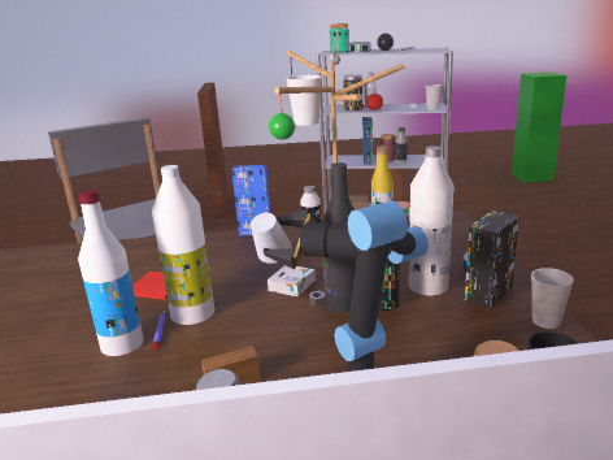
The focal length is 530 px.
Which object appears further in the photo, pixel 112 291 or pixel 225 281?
pixel 225 281

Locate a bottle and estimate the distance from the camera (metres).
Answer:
(434, 224), 1.056 metres

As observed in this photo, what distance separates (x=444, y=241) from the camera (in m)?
1.077

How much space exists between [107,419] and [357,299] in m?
0.333

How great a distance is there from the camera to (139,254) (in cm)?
141.1

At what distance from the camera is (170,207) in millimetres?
992

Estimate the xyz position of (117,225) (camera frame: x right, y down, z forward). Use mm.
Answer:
(-800, -20, 2335)

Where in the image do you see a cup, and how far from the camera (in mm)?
(268, 235), 943 mm

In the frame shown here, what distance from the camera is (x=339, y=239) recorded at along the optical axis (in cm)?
90.3

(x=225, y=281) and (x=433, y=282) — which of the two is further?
(x=225, y=281)

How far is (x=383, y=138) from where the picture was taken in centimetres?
220.6

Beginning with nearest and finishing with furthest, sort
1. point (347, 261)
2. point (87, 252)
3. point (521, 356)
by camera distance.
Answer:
point (521, 356) → point (87, 252) → point (347, 261)

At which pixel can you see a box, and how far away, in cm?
(250, 194), 143.4 cm

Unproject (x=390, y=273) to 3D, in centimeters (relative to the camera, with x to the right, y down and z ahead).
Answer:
(16.6, 8.6, 103.9)

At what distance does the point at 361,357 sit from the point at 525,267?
2.230 metres

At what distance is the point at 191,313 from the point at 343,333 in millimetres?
420

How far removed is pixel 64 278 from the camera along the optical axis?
4.283 feet

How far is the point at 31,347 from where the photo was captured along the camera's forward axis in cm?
104.4

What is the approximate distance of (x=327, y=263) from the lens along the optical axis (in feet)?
3.448

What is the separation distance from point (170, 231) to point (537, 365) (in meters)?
0.683
